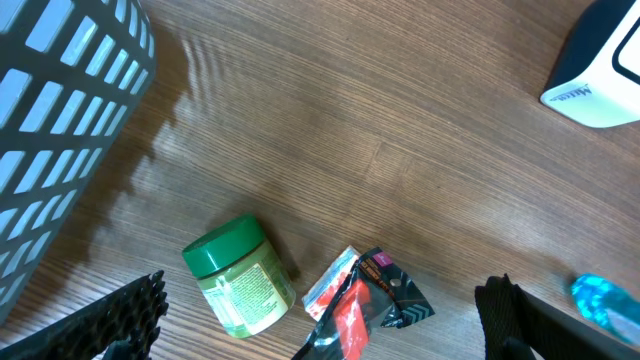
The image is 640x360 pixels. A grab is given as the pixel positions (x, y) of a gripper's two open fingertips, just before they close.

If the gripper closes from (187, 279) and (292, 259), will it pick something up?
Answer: Yes

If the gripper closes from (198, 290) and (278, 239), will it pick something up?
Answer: Yes

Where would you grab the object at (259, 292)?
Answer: [[197, 297], [287, 247]]

